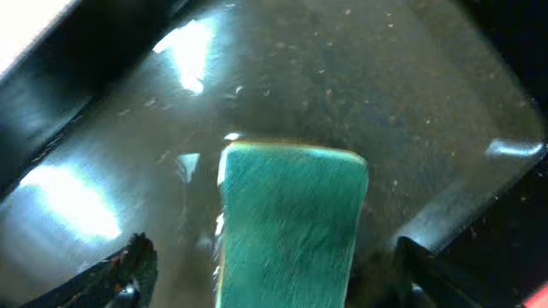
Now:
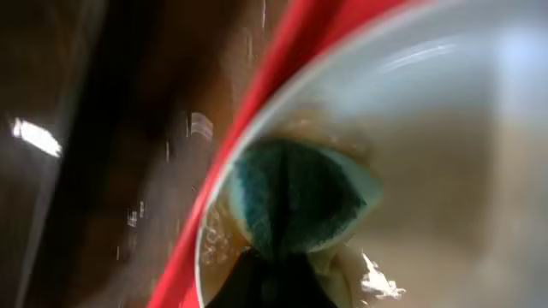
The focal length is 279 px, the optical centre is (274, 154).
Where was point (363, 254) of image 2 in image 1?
out of view
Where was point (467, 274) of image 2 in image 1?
out of view
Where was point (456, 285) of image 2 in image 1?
out of view
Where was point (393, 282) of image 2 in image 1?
out of view
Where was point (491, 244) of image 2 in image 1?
out of view
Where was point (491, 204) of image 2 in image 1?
out of view
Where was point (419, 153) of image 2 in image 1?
out of view
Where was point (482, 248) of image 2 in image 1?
out of view
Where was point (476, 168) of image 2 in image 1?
out of view
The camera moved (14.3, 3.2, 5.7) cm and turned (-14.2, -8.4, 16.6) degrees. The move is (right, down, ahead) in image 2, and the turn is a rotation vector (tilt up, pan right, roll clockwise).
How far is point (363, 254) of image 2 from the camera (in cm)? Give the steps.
In image 1: out of view, so can't triangulate
Depth: about 11.5 cm
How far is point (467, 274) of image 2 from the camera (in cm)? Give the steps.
In image 1: out of view, so can't triangulate
Depth: about 11.7 cm
